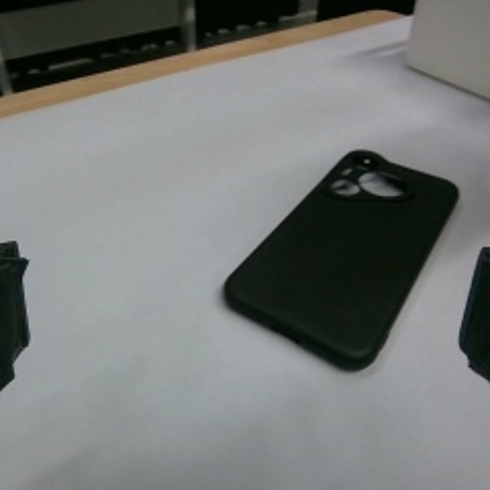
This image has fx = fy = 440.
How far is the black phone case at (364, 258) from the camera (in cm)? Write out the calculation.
Real span ~ 7.3 cm
Edges: (286, 219), (412, 283)
Apparent span = sqrt((412 - 286)**2 + (283 - 219)**2) = 141 px
Depth = focal length * real span / apparent span = 440 * 7.3 / 141 = 22.8 cm
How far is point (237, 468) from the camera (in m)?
0.16
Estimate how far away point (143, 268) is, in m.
0.24
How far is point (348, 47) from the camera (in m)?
0.49
